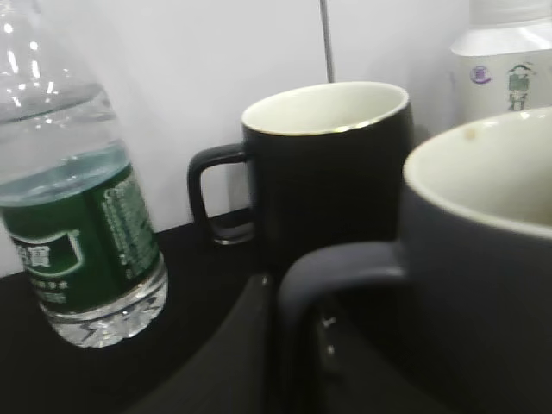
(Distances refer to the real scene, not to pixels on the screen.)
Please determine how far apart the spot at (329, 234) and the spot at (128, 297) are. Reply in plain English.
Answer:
About 96mm.
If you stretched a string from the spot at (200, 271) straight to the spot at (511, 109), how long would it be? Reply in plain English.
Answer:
190mm
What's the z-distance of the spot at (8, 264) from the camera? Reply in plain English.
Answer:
Roughly 269mm from the viewpoint.
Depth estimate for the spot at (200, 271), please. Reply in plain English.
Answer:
240mm from the camera.
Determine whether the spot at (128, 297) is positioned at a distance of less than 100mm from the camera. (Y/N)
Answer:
N.
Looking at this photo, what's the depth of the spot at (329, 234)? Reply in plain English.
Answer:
The spot at (329, 234) sits about 191mm away.
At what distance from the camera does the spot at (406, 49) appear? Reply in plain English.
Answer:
Roughly 305mm.
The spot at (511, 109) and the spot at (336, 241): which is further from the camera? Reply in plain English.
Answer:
The spot at (511, 109) is the more distant one.
